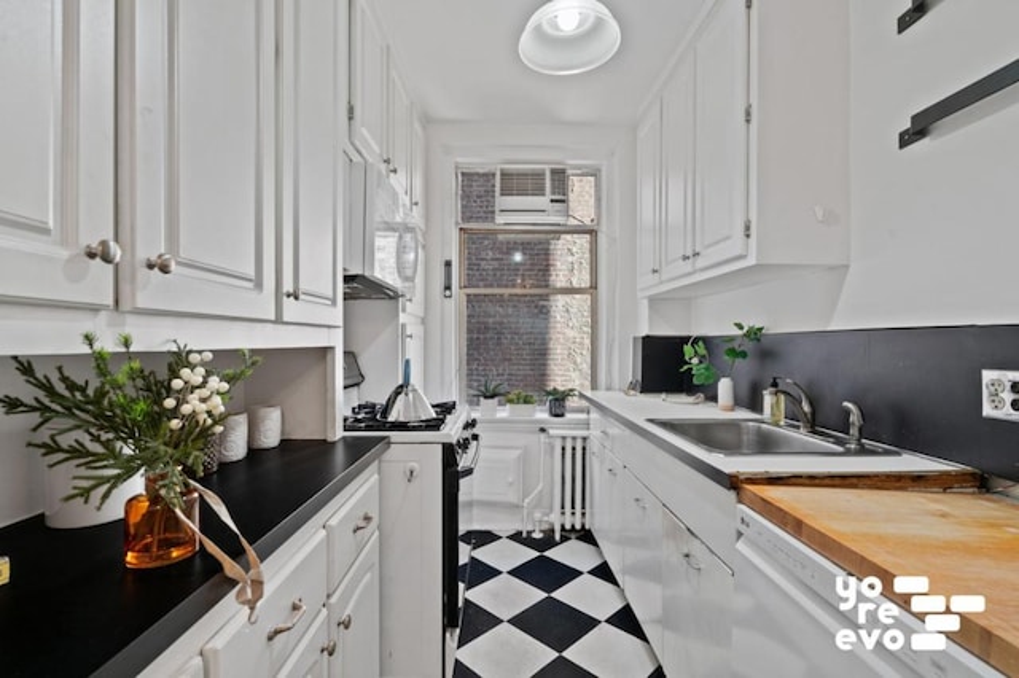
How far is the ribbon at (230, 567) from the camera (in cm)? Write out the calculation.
Endpoints: (185, 480), (263, 594)
Physical size ≈ 19.3 cm
Apparent size = √((263 - 185)² + (594 - 480)²) = 138 px
Focal length ≈ 490 px
Depth = focal length · physical size / apparent size = 490 · 19.3 / 138 = 68.5 cm
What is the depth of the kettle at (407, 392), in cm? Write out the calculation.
Endpoints: (408, 358), (408, 423)
Physical size ≈ 25.4 cm
Apparent size = 423 - 358 = 65 px
Depth = focal length · physical size / apparent size = 490 · 25.4 / 65 = 191.5 cm
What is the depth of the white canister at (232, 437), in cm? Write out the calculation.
Endpoints: (234, 414), (233, 462)
Physical size ≈ 13.7 cm
Apparent size = √((234 - 233)² + (462 - 414)²) = 48 px
Depth = focal length · physical size / apparent size = 490 · 13.7 / 48 = 139.9 cm
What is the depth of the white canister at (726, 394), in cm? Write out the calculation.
Endpoints: (726, 376), (725, 411)
Physical size ≈ 16.4 cm
Apparent size = √((726 - 725)² + (411 - 376)²) = 35 px
Depth = focal length · physical size / apparent size = 490 · 16.4 / 35 = 229.6 cm
